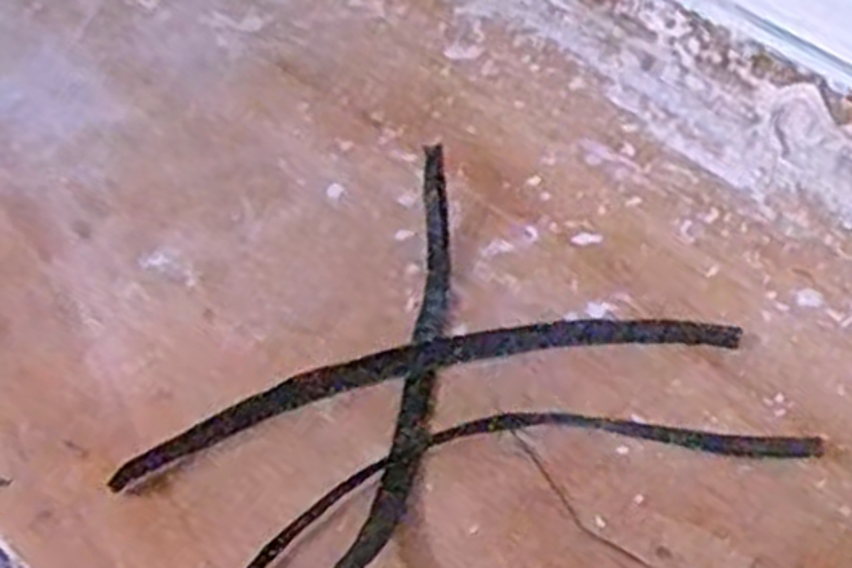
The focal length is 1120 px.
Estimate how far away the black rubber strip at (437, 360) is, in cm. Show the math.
Endpoints: (115, 471), (738, 328)
Physical size ≈ 30.9 cm
Size in pixels = √((738 − 115)² + (471 − 328)²) = 639 px
Distance from the camera = focal length × physical size ÷ size in pixels = 1120 × 30.9 ÷ 639 = 54.2 cm
